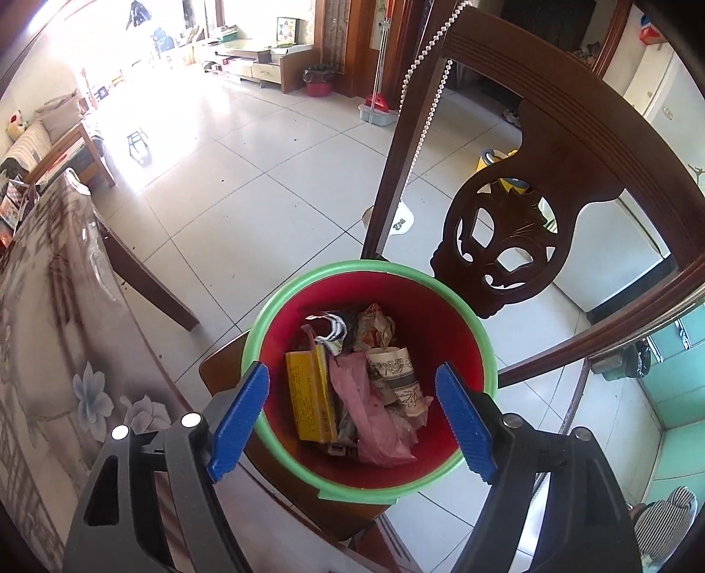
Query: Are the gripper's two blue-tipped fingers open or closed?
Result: Open
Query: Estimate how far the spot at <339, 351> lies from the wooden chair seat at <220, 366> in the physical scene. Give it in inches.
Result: roughly 10.1 inches
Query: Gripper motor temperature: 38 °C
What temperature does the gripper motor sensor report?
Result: 38 °C
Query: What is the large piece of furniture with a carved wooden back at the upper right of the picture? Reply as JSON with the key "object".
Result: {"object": "chair"}
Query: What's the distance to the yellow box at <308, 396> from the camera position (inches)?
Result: roughly 11.9 inches
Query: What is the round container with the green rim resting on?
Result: A wooden chair seat
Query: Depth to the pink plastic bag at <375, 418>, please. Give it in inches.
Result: roughly 10.5 inches
